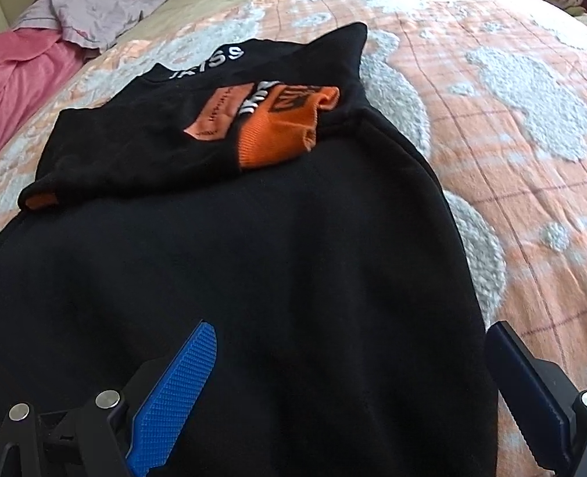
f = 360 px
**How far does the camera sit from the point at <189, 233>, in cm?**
20.3 centimeters

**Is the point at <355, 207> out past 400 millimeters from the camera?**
No

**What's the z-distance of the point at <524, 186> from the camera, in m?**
0.173 meters

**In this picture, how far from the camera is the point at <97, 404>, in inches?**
2.9 inches

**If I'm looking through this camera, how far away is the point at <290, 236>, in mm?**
186 millimeters

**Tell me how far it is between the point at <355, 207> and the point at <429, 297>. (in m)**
0.063 meters

